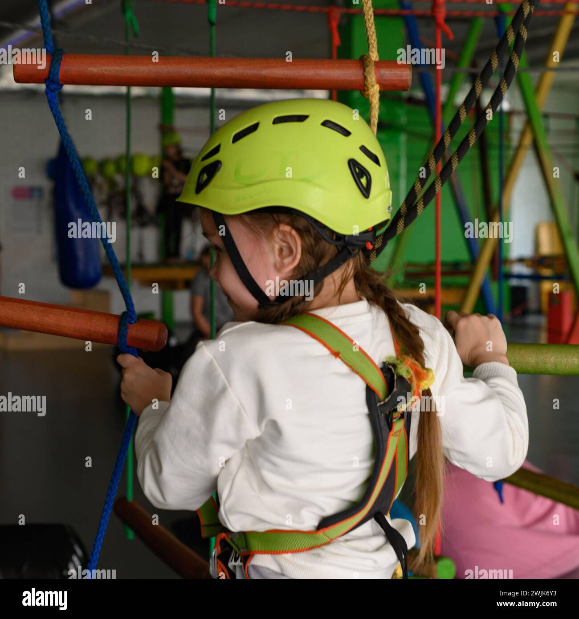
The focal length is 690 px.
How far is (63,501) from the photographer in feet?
10.2

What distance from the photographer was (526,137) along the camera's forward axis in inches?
121

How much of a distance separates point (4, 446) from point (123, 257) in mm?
6340

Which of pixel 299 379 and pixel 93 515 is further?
pixel 93 515

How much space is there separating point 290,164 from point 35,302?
0.41m

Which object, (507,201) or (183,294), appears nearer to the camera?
(507,201)

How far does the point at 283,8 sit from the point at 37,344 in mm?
6364

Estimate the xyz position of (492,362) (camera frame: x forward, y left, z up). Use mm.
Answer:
(1008, -298, -78)

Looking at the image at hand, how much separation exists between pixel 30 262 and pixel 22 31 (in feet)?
15.0

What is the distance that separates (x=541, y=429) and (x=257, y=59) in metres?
3.75

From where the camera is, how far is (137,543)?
112 inches

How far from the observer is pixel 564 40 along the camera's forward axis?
2.76 m

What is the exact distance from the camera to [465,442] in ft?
3.02

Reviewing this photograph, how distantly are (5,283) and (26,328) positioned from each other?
9211 millimetres

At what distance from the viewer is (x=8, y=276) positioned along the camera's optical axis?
954 centimetres

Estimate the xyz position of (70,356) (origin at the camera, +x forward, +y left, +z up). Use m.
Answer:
(7.30, 2.34, -0.50)

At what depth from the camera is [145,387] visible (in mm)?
945

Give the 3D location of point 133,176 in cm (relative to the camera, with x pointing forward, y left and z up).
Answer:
(970, 221, 189)

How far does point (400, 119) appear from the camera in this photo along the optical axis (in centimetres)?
470

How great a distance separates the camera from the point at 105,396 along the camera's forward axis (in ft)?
17.1
